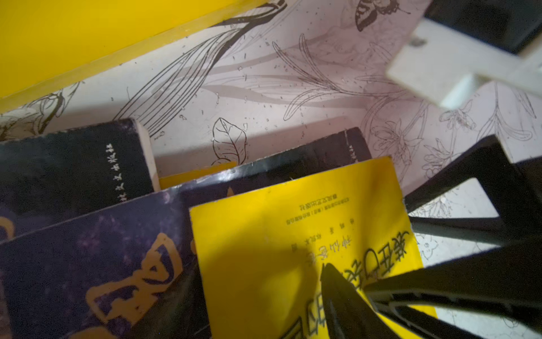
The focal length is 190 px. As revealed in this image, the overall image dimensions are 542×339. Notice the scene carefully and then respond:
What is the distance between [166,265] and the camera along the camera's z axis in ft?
0.295

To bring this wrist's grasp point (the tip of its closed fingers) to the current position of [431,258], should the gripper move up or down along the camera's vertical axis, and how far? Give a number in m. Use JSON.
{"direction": "down", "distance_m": 0.025}

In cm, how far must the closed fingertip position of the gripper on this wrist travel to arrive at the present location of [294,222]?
3.0

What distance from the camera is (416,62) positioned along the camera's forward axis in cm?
7.0

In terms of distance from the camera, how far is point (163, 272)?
89mm

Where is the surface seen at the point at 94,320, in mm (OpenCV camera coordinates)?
(-71, 62, 81)

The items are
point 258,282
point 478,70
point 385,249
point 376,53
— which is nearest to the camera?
point 478,70

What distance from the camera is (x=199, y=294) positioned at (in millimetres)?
89

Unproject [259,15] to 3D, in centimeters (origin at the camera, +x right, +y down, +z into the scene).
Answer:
(-0.1, -13.4, 18.1)

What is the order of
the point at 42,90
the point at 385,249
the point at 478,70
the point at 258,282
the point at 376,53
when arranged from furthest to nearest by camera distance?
the point at 376,53 → the point at 42,90 → the point at 385,249 → the point at 258,282 → the point at 478,70

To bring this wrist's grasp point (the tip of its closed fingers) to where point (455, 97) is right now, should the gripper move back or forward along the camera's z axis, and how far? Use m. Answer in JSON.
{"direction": "back", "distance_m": 0.027}

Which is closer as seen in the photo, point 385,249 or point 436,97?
point 436,97

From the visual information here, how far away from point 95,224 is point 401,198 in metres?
0.184

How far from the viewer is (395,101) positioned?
184 mm

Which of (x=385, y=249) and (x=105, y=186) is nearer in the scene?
(x=105, y=186)

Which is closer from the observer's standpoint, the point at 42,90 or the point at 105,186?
the point at 105,186

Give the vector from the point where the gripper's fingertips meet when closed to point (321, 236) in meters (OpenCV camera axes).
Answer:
(0.034, -0.015, 0.009)

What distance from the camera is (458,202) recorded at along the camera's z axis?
0.572 ft

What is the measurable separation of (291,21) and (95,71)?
17.7 cm

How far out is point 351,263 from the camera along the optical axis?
10.8 cm

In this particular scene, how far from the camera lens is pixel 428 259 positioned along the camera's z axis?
16.4cm

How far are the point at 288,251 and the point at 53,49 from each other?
217 millimetres

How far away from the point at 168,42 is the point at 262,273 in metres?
0.185

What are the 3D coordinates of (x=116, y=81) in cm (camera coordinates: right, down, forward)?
(-11.9, -6.5, 15.7)

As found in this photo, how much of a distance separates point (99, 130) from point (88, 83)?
0.289 ft

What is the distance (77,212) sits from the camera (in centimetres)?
9.5

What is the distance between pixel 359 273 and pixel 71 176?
0.538 ft
